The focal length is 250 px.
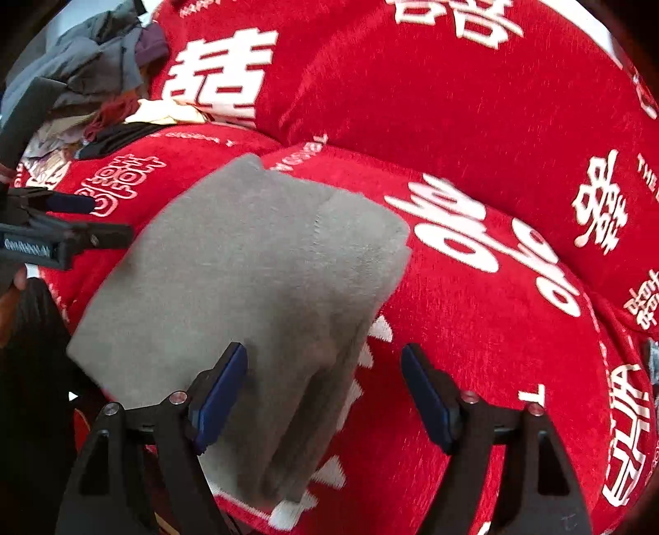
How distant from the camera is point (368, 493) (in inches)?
4.93

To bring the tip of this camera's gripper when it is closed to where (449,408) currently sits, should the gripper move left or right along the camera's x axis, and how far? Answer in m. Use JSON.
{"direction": "right", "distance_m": 0.040}

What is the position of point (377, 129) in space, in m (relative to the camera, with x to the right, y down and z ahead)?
(0.095, -0.266, 0.382)

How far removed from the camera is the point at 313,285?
155mm

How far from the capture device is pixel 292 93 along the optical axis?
1.345 feet

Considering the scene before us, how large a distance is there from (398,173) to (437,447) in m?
0.411

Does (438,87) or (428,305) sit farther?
(438,87)

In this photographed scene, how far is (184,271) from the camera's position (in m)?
0.156

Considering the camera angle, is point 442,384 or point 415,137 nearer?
point 442,384

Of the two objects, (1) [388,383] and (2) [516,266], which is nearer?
(1) [388,383]

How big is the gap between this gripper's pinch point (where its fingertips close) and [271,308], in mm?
40

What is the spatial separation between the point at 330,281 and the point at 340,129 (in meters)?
0.386

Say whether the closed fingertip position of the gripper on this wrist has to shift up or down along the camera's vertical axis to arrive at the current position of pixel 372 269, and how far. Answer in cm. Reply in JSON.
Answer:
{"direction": "up", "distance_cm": 4.4}

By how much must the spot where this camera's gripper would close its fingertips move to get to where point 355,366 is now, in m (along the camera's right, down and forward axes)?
(0.018, 0.014, 0.013)

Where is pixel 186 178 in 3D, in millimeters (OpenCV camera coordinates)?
(-227, -170, 352)

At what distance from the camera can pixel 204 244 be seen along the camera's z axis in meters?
0.173

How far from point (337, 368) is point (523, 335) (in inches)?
8.43

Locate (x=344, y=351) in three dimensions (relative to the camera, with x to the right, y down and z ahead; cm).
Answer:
(1.1, 3.9, 13.6)

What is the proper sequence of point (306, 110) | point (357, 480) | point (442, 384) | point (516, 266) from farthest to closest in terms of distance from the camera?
point (306, 110) > point (516, 266) > point (357, 480) > point (442, 384)

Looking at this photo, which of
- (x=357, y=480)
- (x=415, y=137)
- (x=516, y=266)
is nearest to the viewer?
(x=357, y=480)

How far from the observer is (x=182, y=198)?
0.673ft

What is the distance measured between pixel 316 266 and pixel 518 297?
9.86 inches

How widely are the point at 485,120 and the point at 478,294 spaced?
292 millimetres

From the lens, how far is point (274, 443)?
11.1cm

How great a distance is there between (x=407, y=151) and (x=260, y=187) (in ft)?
0.940

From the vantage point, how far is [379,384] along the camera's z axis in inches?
6.60

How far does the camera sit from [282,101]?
1.399ft
